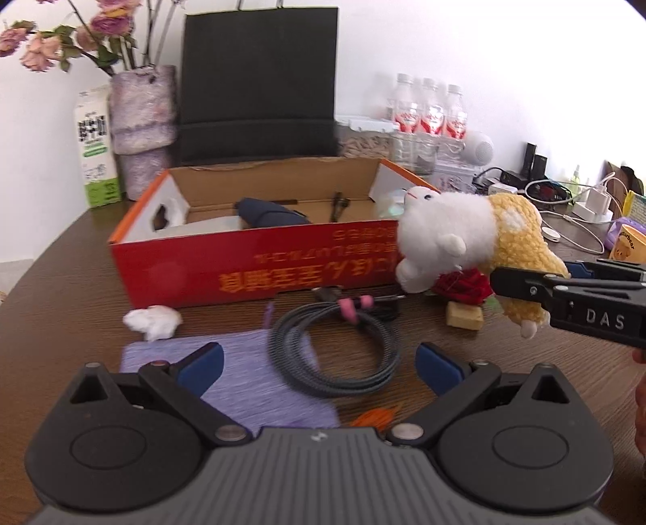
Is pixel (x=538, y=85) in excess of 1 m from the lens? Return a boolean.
False
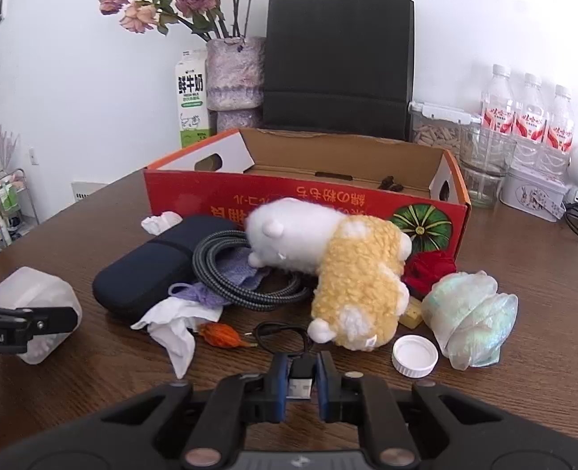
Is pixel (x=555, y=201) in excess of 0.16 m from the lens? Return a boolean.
True
